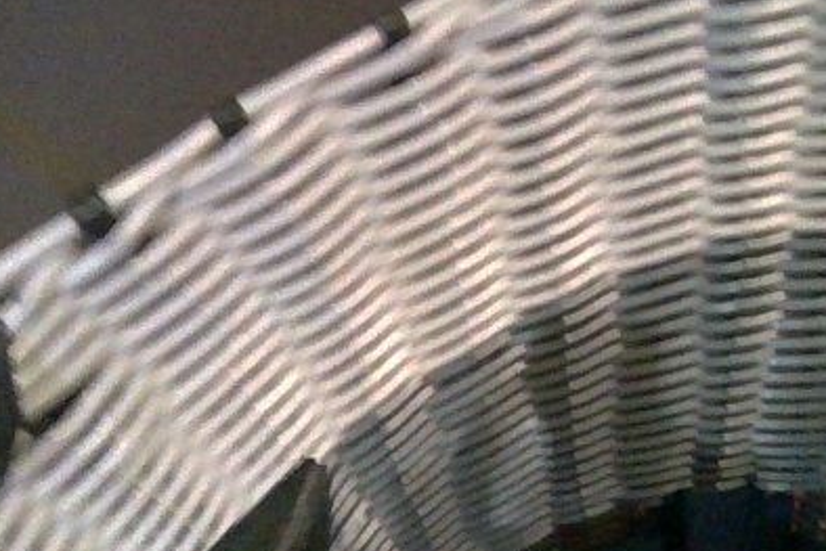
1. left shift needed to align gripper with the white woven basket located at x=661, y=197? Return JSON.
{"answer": false}
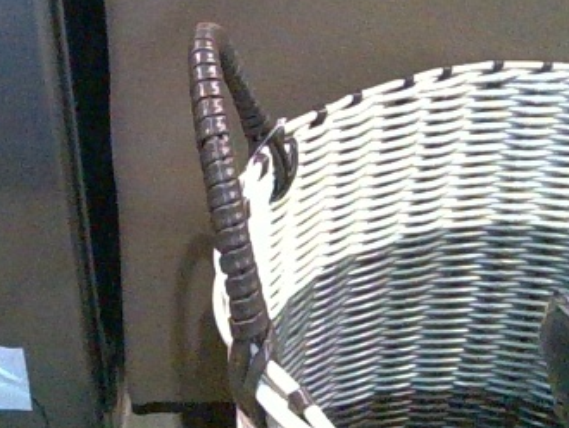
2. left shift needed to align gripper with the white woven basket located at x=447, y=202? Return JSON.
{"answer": false}
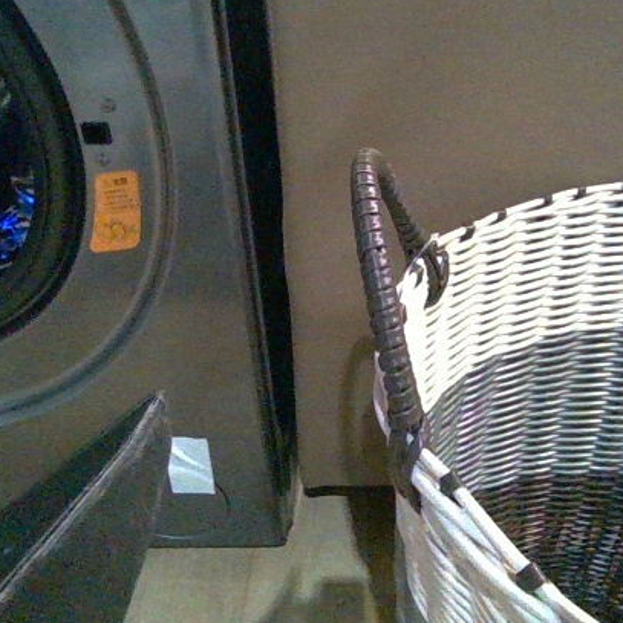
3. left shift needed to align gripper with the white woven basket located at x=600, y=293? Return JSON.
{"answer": false}
